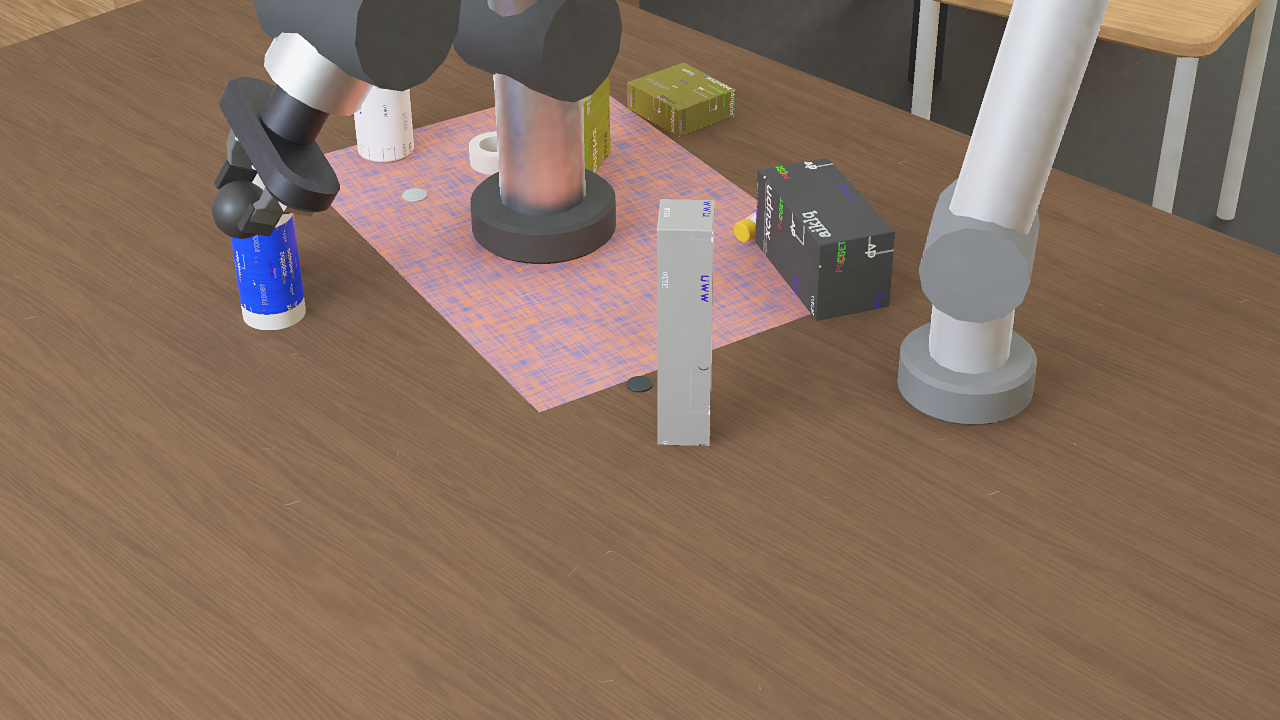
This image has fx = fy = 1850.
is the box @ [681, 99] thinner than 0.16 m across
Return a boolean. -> true
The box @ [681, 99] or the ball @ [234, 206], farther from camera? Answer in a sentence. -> Out of the box @ [681, 99] and the ball @ [234, 206], the one further from the camera is the box.
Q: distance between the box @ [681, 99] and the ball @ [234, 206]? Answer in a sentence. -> The segment joining the box @ [681, 99] and the ball @ [234, 206] has a length of 0.58 m.
